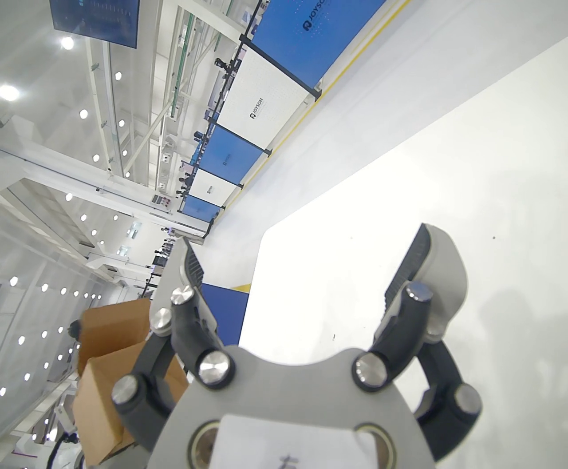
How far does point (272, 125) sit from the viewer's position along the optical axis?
3561 mm

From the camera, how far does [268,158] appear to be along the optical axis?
12.850 feet

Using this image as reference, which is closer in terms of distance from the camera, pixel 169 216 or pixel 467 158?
pixel 467 158

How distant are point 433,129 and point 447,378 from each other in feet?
1.538

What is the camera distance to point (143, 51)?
3492mm

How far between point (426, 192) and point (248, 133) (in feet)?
12.492

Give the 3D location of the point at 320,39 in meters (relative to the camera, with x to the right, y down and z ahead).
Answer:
(0.332, -2.089, 2.419)

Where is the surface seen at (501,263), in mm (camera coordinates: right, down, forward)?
(255, 52, 254)

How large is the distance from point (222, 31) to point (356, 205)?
3129 millimetres

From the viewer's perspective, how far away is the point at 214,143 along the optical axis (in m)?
3.957

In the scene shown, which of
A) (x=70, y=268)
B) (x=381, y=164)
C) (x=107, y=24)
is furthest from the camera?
(x=70, y=268)

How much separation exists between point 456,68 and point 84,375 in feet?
6.208

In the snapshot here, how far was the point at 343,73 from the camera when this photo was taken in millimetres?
2580

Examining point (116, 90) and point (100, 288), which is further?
point (100, 288)

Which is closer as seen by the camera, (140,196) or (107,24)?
(107,24)

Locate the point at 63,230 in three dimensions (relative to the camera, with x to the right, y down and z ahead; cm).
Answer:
(-557.4, 23.5, 479.3)

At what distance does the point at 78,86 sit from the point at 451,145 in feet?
17.418

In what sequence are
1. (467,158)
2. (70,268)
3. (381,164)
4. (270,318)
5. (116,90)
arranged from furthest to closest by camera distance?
(70,268), (116,90), (270,318), (381,164), (467,158)

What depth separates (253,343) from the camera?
0.656 m

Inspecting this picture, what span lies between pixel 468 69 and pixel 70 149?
6.113 meters

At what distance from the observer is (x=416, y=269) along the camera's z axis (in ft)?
0.258

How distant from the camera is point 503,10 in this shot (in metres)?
1.063

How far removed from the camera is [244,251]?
309.8cm
